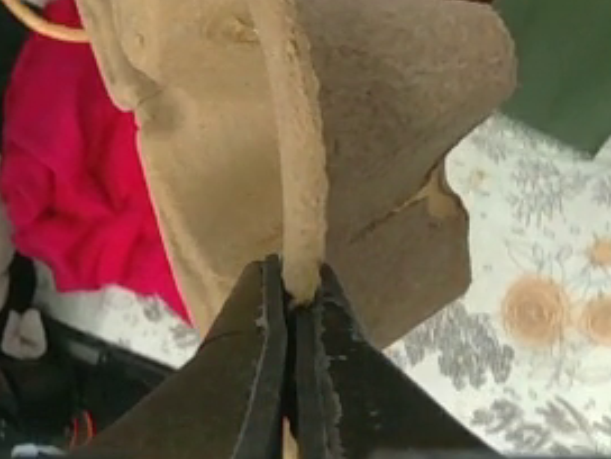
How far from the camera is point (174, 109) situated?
20.4 cm

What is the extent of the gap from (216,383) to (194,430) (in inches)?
0.48

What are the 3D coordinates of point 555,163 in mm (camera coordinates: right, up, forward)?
(147, 40, 572)

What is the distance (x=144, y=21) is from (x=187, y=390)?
0.386 ft

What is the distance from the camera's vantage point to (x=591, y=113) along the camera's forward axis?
50.5 centimetres

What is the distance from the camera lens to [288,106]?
0.123 meters

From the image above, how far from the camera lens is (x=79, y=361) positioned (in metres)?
0.758

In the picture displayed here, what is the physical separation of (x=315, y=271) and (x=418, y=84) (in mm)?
37

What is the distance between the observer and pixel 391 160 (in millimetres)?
148

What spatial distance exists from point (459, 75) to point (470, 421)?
0.467m

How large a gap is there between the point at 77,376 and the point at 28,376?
0.044 metres

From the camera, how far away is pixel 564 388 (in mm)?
563

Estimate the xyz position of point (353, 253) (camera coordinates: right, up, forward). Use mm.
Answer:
(8, -4, 155)

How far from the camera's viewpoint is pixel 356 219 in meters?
0.150

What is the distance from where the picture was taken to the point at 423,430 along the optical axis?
0.084 meters

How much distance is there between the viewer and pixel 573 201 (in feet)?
1.855

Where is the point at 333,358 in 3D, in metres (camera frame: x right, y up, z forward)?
(0.003, -0.013, 0.103)
